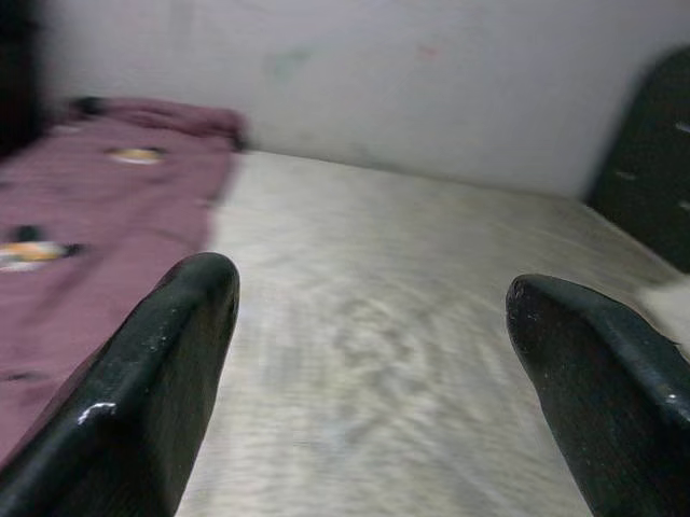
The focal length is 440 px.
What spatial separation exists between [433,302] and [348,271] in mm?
177

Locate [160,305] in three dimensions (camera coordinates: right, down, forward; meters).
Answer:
(-0.031, 0.008, 0.072)

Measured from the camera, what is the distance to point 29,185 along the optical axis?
90.7 cm

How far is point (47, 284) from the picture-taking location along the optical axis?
650mm

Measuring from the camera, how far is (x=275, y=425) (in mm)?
540

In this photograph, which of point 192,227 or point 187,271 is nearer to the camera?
point 187,271

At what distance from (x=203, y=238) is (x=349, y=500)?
56.5 cm

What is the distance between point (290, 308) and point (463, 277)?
0.404m

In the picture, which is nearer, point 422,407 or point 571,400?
point 571,400

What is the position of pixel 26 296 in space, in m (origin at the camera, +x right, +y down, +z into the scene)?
(-0.455, 0.060, 0.622)

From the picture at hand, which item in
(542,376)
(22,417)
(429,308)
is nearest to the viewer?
(542,376)

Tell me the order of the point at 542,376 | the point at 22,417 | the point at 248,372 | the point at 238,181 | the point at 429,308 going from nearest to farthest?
the point at 542,376
the point at 22,417
the point at 248,372
the point at 429,308
the point at 238,181

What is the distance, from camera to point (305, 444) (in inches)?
20.65

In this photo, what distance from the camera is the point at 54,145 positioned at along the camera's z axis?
108.9 centimetres

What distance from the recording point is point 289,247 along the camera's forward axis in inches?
36.33

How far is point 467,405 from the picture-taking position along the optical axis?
62.4 cm

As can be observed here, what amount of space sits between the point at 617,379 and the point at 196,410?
0.069 metres

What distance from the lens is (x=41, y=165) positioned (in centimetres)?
98.8

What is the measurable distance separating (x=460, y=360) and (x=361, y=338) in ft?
0.540

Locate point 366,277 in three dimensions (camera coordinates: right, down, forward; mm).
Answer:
(38, 44, 877)

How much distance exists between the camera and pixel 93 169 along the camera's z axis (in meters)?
1.013

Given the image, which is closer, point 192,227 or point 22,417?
point 22,417

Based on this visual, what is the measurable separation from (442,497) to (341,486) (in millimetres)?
117
